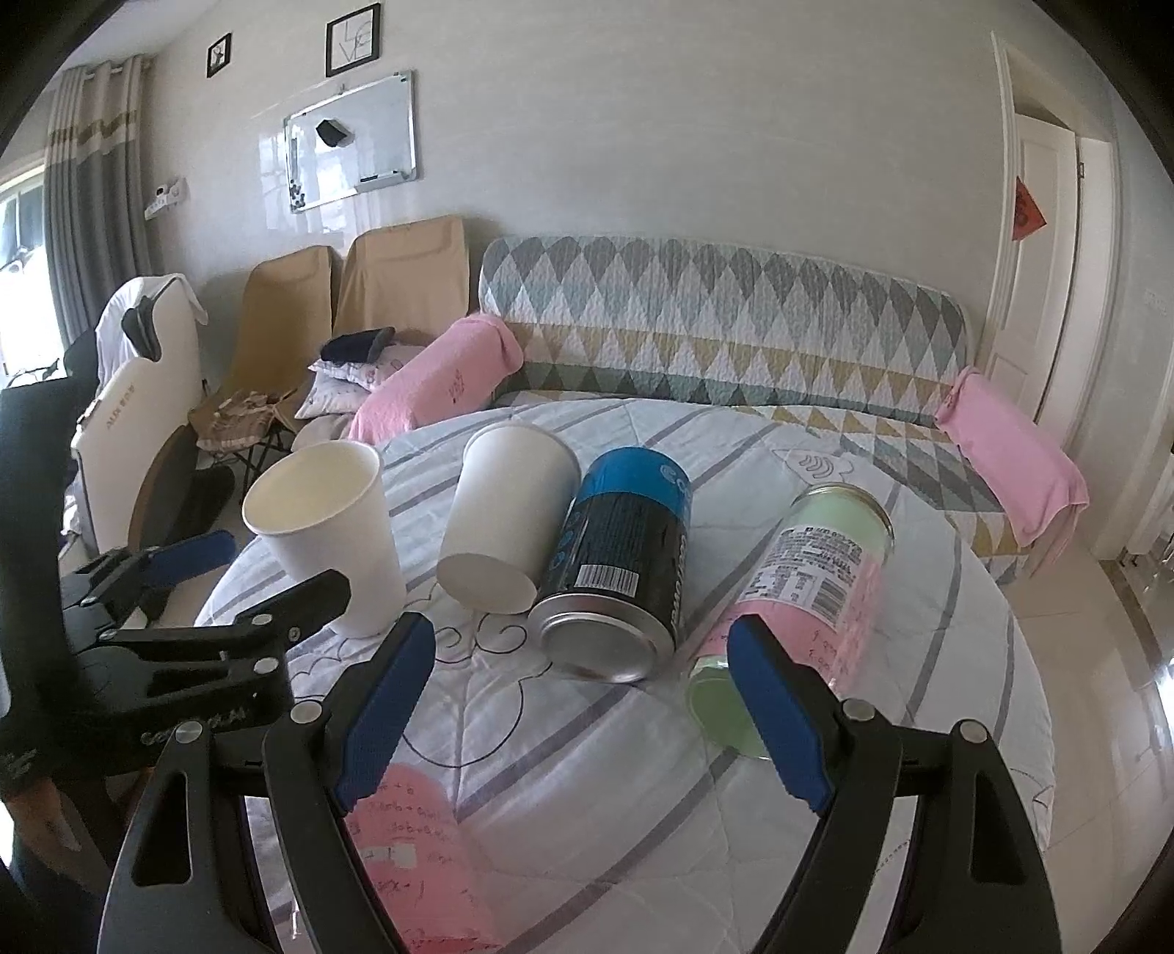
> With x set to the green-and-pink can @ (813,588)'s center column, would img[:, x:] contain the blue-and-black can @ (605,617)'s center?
No
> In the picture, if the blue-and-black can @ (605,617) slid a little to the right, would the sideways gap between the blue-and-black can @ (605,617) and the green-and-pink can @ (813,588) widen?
No
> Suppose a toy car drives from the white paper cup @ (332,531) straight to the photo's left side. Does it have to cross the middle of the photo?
No
